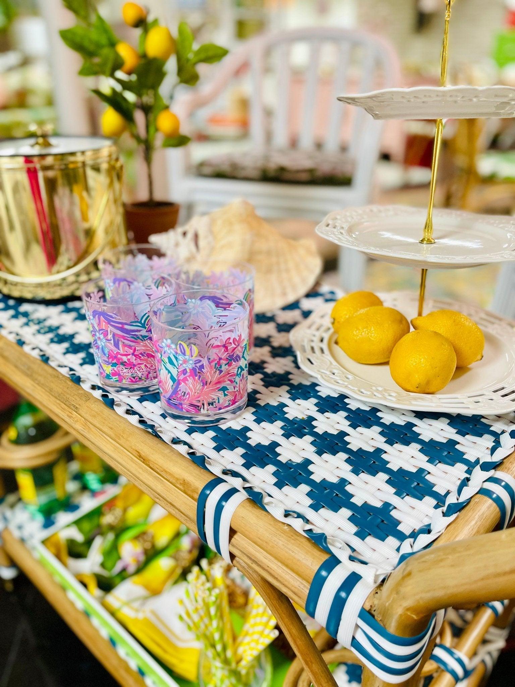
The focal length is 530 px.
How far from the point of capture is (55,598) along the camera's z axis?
0.95 meters

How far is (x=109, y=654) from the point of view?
841 millimetres

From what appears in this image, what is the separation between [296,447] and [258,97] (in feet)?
5.92

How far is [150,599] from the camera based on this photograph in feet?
2.98

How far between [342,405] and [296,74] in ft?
17.5

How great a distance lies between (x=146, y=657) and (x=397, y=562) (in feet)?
1.85

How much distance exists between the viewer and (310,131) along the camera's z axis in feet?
6.52

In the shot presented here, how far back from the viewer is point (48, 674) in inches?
39.5

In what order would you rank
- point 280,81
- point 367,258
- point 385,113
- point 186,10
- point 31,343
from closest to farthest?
point 385,113 < point 31,343 < point 280,81 < point 367,258 < point 186,10

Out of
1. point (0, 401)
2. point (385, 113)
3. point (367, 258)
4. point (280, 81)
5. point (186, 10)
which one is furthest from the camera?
point (186, 10)

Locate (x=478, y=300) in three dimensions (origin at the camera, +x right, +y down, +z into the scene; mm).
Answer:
(1079, -212, 2572)

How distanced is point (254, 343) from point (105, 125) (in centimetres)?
53

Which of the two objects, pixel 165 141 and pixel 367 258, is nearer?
pixel 165 141

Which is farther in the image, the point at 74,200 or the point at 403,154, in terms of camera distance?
the point at 403,154

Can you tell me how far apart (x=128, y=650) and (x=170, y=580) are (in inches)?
6.0

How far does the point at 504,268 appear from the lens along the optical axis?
1.14m

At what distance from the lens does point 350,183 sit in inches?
62.7

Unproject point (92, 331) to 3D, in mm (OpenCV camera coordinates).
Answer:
(-189, -14, 605)

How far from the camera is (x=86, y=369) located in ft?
2.24

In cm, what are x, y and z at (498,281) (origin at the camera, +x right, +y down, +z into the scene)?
(54, -14, 118)

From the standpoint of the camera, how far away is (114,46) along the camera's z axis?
0.91 metres

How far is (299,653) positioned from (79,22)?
220cm

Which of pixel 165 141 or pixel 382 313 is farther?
pixel 165 141
